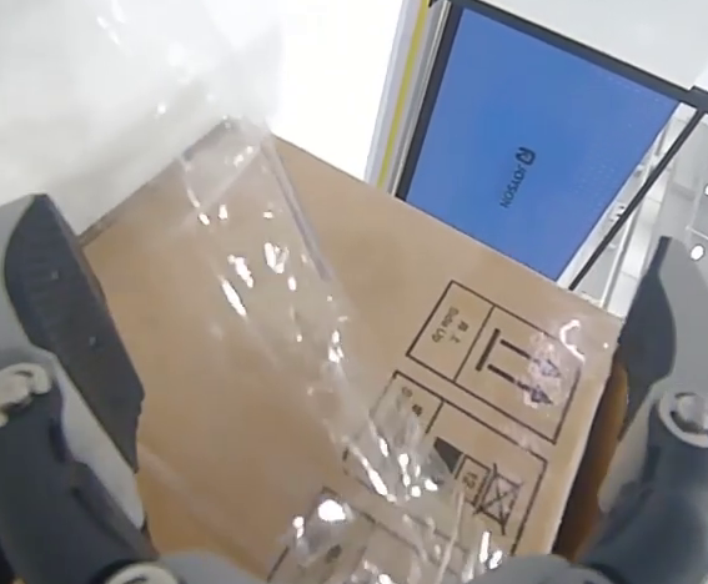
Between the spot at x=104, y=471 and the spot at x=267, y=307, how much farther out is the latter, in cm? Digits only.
10.0
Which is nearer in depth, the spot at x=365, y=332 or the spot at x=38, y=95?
spot at x=38, y=95
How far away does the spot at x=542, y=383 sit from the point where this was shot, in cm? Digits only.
18.2
